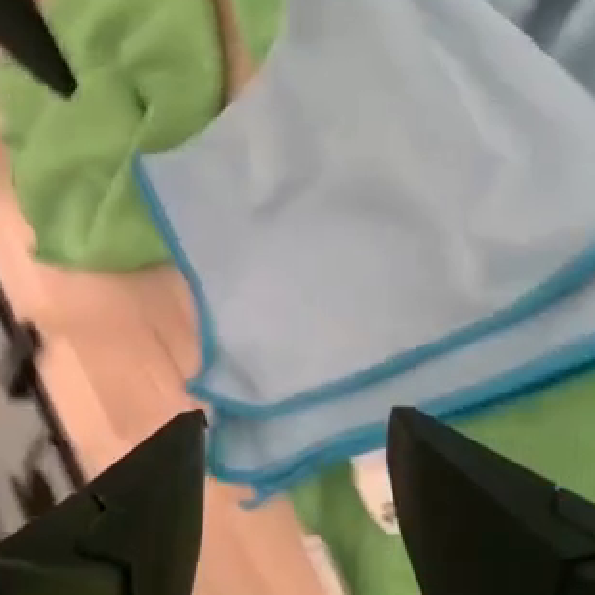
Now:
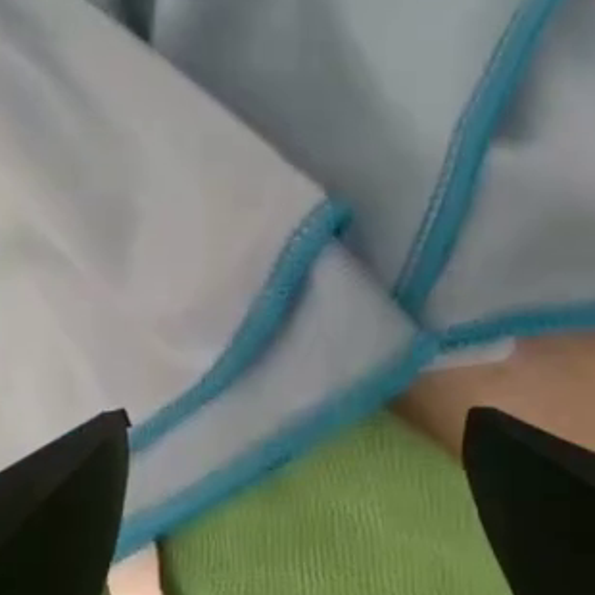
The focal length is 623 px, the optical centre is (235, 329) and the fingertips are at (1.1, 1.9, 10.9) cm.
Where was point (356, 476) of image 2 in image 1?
out of view
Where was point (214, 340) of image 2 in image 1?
[530, 277]
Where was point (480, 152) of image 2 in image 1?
out of view
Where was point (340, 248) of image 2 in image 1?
out of view
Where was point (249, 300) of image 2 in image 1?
[581, 245]
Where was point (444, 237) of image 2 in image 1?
out of view
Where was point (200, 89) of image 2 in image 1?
[578, 91]
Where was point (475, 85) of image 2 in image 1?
out of view
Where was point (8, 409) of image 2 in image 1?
[282, 329]
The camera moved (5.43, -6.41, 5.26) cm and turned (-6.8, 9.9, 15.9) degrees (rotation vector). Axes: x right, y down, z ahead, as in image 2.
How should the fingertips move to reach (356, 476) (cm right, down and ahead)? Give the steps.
In image 1: out of view, so can't triangulate
Depth ≈ 15.8 cm
Right of the camera = (x − centre x) × depth / focal length = (356 − 235) × 15.8 / 623 = 3.1 cm
Down from the camera = (y − centre y) × depth / focal length = (476 − 329) × 15.8 / 623 = 3.7 cm
Offset = (right, down, depth) − fingertips = (3.1, 3.7, 15.8) − (1.1, 1.9, 10.9) = (2.0, 1.8, 4.9) cm
Would the fingertips close on that exact spot? no
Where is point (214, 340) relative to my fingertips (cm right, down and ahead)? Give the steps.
In image 1: (530, 277)
Lens distortion: small
Corrected for the turn = (530, 277) rotated by (6.8, -9.9, -15.9) degrees = (379, 146)
Disparity in y = 146 − 340 = -194 px
Pixels from centre = 146 − 329 = -183 px
Depth = (focal length × move down − pixels from centre × move ahead) / disparity = (623 × (-6.41) − (-183) × 5.26) / (-194) = (-3993.43 − (-962.58)) / (-194) = -3030.85 / (-194) = 15.6 cm
Right of the camera = (x − centre x) × depth / focal length = (214 − 235) × 15.6 / 623 = -0.5 cm
Down from the camera = (y − centre y) × depth / focal length = (340 − 329) × 15.6 / 623 = 0.3 cm
Offset = (right, down, depth) − fingertips = (-0.5, 0.3, 15.6) − (1.1, 1.9, 10.9) = (-1.6, -1.6, 4.7) cm
Would the fingertips close on that exact spot? no
